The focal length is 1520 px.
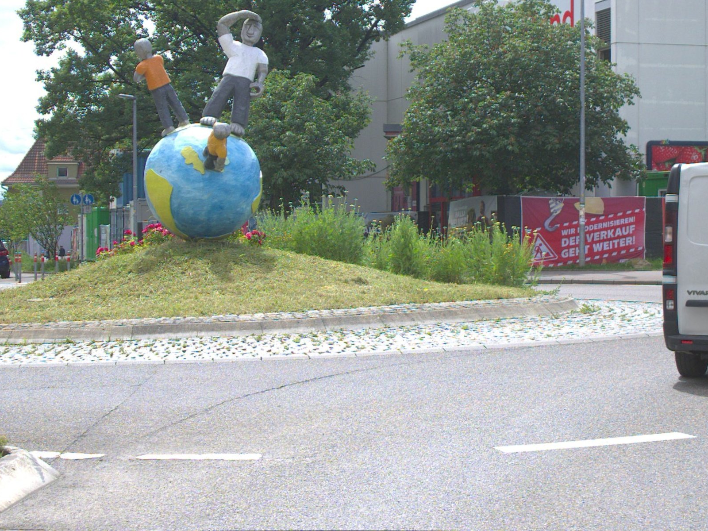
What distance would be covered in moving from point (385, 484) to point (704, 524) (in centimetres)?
197

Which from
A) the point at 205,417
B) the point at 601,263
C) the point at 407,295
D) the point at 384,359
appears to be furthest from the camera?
the point at 601,263

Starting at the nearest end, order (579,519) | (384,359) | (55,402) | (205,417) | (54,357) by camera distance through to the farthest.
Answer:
1. (579,519)
2. (205,417)
3. (55,402)
4. (384,359)
5. (54,357)

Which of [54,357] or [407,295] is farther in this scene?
[407,295]

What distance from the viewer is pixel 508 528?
7.56 m

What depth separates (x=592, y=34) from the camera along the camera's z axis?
4177cm

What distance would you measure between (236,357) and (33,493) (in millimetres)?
7510

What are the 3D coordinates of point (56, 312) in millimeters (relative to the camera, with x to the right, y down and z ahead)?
(-3973, 625, 20173)

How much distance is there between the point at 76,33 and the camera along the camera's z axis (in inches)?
2303

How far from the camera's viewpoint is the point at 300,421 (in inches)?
446

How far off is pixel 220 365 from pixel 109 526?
752 centimetres

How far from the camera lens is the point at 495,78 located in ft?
140

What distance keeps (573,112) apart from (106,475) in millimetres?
32668

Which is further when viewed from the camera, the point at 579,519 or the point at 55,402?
the point at 55,402

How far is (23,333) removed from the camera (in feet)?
60.0

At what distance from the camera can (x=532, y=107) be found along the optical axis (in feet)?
134

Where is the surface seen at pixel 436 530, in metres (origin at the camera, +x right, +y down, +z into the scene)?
(0.40, 1.29, 7.44)

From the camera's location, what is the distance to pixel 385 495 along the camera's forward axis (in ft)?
27.9

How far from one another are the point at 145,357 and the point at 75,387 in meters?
2.65

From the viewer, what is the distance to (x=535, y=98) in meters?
43.2

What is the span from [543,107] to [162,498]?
3278cm

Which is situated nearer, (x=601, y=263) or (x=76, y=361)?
(x=76, y=361)

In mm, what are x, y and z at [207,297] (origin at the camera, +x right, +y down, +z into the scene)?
(-1951, 426, 20203)
